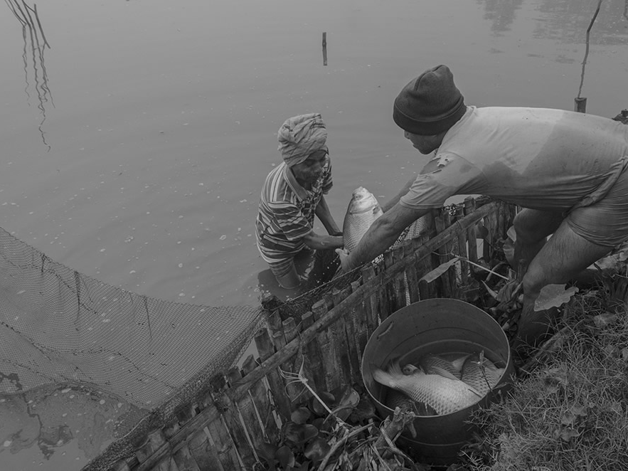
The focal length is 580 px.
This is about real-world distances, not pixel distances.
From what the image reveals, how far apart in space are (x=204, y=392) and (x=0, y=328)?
3248mm

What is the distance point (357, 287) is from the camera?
12.2ft

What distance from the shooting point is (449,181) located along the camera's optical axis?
309 centimetres

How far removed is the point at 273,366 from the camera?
10.9 feet

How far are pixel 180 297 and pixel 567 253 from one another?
14.1 ft

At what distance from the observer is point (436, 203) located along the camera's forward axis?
3.14 metres

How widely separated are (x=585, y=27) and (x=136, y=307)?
12.4 meters

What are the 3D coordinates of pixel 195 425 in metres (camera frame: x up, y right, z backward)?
(-0.97, -0.61, -2.96)

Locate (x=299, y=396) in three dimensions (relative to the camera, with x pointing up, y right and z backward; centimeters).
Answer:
(-99, -9, -355)

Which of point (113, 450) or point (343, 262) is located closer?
point (113, 450)

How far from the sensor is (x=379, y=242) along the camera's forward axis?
350 cm

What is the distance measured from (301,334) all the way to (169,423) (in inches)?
36.8

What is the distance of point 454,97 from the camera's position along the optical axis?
3195 millimetres

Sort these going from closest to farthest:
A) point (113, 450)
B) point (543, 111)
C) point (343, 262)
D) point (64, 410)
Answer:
1. point (113, 450)
2. point (543, 111)
3. point (343, 262)
4. point (64, 410)

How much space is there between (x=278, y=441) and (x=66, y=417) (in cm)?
223

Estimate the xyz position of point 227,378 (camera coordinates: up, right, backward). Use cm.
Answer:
(-77, -47, -309)

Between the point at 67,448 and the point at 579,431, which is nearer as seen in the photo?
the point at 579,431

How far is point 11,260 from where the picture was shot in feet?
17.6

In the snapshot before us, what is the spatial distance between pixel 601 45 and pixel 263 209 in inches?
392

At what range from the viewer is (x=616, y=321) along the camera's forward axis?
11.5ft

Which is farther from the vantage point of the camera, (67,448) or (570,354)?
(67,448)

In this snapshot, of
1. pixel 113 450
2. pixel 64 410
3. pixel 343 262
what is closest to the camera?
pixel 113 450

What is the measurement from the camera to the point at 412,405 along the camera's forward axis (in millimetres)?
3572
